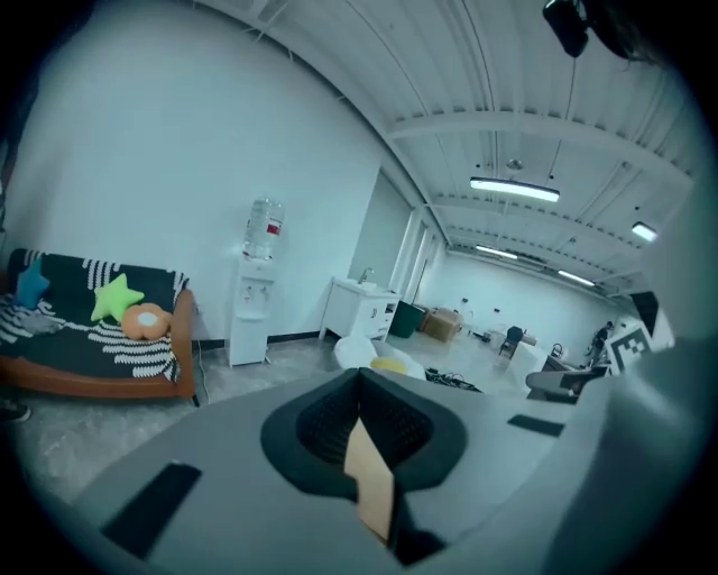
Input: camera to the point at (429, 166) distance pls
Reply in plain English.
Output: From where the picture was taken, the point at (429, 166) is about 227 centimetres away.
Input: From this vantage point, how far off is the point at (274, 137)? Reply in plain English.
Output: From where the picture was taken, the point at (274, 137) is about 101 centimetres away.
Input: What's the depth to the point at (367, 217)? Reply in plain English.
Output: Measured from the camera, the point at (367, 217) is 234 centimetres away.
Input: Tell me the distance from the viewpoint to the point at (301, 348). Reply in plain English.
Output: The camera is separated from the point at (301, 348) by 171 centimetres.
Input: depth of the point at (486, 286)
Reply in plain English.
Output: Along the camera's viewing axis, the point at (486, 286) is 452 centimetres out.
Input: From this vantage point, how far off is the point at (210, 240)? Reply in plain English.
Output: From the viewpoint of this photo, the point at (210, 240) is 96 centimetres away.
